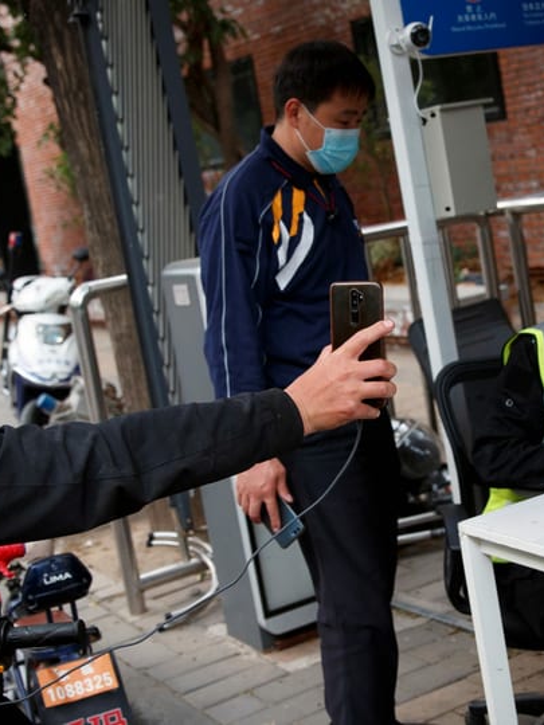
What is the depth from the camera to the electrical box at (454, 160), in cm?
355.5
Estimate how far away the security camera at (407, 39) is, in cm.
334.0
